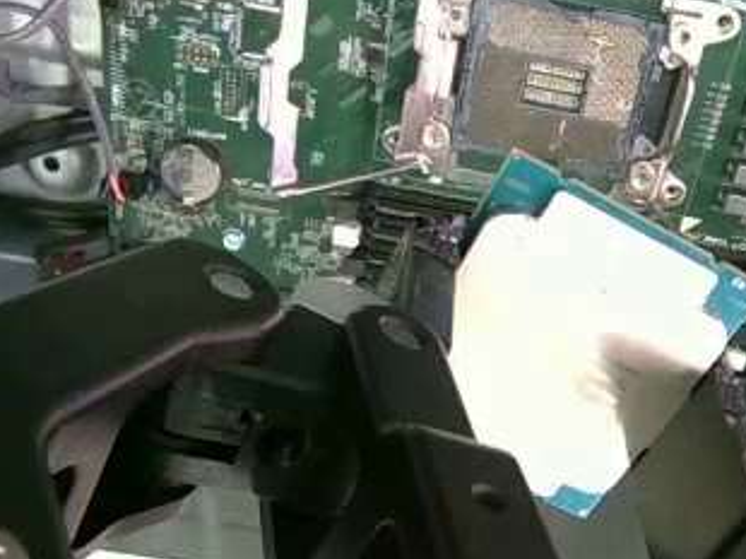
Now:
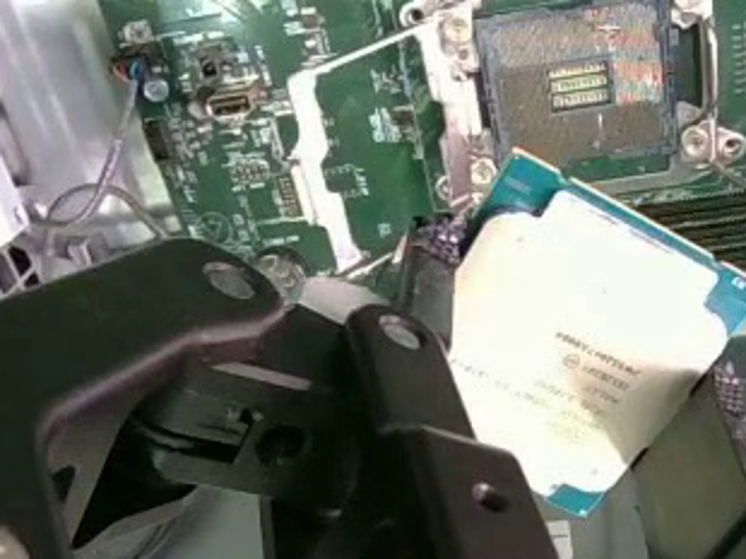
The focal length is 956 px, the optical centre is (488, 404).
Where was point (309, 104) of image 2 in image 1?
[298, 12]
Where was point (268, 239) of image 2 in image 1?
[193, 128]
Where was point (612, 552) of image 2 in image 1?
hidden
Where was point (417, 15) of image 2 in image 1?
out of view
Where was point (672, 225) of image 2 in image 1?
hidden
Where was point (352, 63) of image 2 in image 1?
out of view
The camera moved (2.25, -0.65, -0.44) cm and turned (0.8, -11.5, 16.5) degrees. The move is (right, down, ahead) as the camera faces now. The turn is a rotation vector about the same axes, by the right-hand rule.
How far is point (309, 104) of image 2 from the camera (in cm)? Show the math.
Match in image 1: (298, 12)
Lens distortion: small
Without the rotation = (298, 12) rotated by (-0.8, 11.5, -16.5) degrees = (393, 79)
Disparity in x = 393 - 309 = 84 px
Pixels from centre = 393 - 488 = -95 px
Depth = (focal length * move right - pixels from centre * move ahead) / disparity = (956 * 2.25 - (-95) * (-0.44)) / 84 = (2151 - 41.8) / 84 = 2109.2 / 84 = 25.1 cm
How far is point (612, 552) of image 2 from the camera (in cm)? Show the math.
Match in image 1: hidden, so can't triangulate
Depth ~ 25.9 cm
